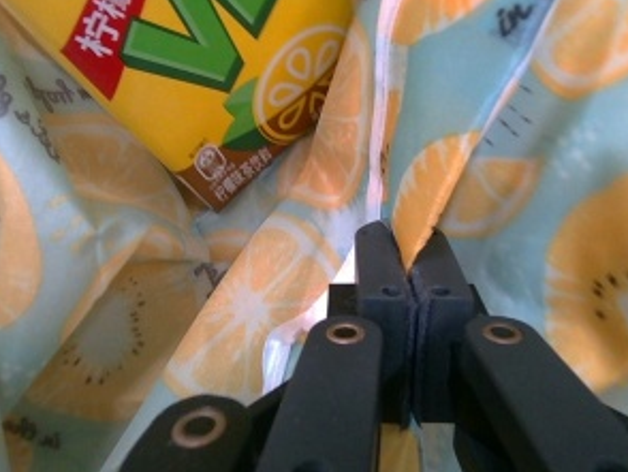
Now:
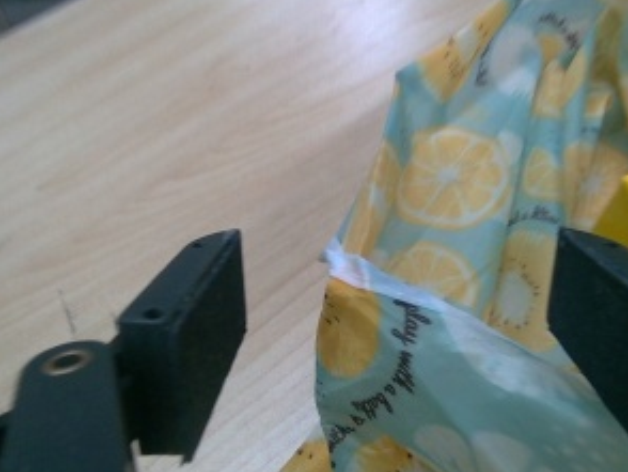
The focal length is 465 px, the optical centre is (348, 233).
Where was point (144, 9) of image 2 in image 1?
out of view
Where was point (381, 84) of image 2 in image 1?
out of view
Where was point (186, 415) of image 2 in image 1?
on the gripper
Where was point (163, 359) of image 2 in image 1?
on the gripper
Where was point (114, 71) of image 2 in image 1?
out of view
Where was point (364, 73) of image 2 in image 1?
out of view
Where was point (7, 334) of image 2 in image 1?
out of view
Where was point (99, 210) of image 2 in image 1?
out of view
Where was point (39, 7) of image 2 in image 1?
out of view
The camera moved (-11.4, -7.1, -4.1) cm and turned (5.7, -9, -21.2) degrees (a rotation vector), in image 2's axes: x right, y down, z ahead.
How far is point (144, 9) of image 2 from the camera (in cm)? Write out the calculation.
Match in image 1: out of view, so can't triangulate
Depth ≈ 36.5 cm
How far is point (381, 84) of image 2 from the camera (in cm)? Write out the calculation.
Match in image 1: out of view, so can't triangulate
Depth ≈ 28.8 cm
